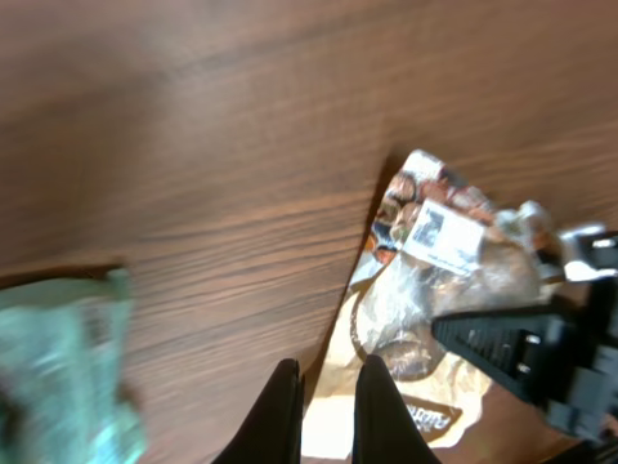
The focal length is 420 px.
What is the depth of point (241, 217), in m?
0.26
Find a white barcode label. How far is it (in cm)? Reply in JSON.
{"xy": [446, 233], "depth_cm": 28.5}
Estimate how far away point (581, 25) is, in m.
0.31
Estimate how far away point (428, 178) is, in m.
0.28
